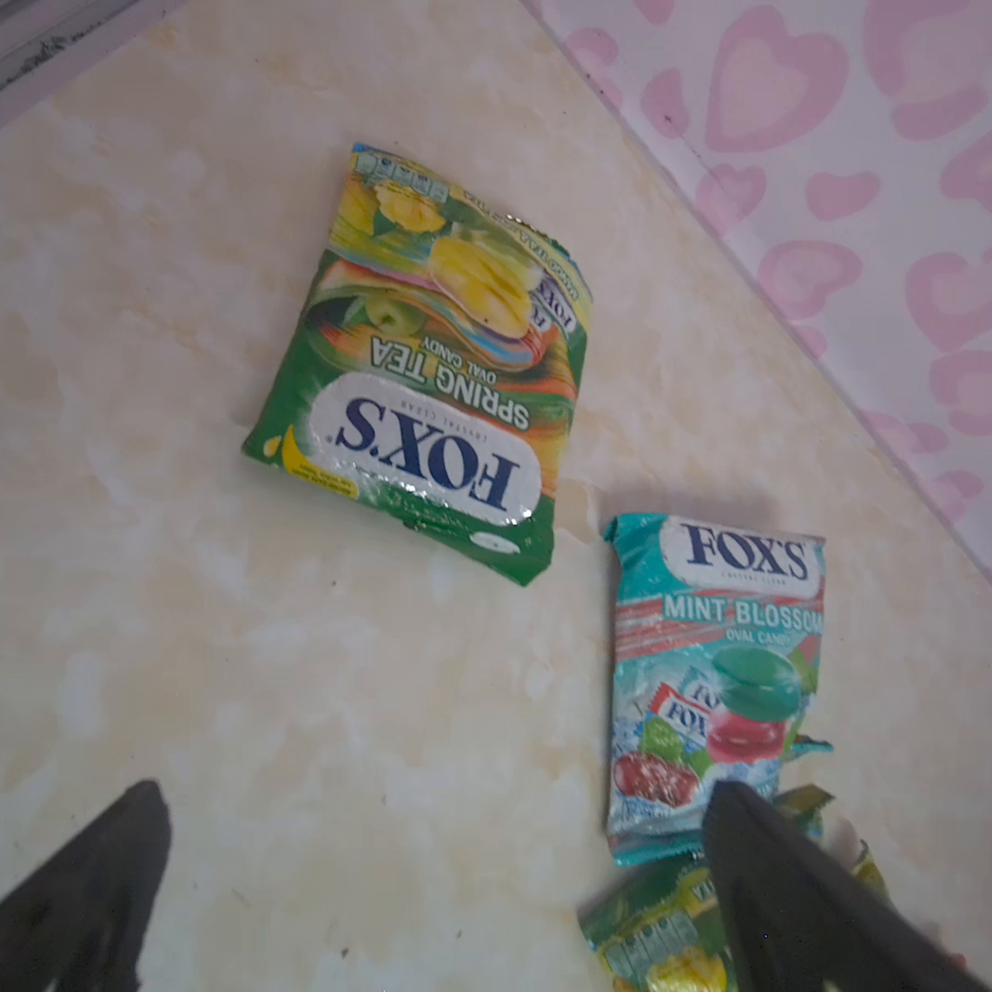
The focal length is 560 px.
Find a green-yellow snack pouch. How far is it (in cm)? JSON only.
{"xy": [417, 411], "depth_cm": 21.7}
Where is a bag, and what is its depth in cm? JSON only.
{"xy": [721, 590], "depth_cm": 26.8}
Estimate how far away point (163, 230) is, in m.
0.217
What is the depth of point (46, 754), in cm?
17.3
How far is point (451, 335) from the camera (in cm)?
22.9
